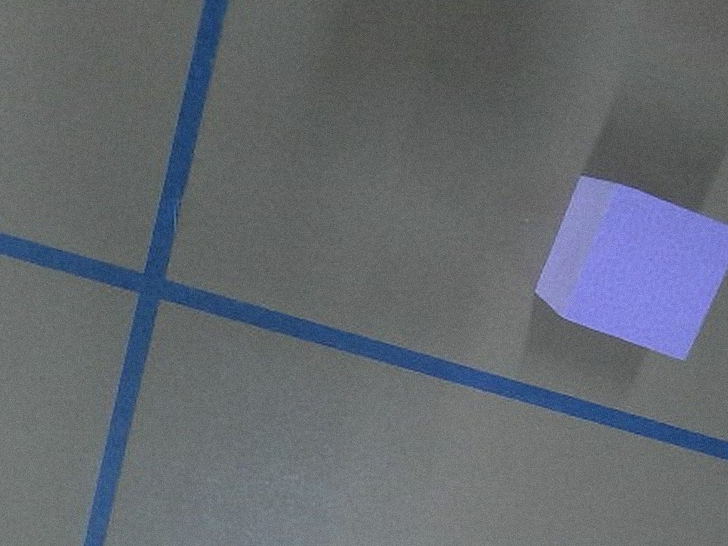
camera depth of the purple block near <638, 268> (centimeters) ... 32.5
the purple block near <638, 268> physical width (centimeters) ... 8.0
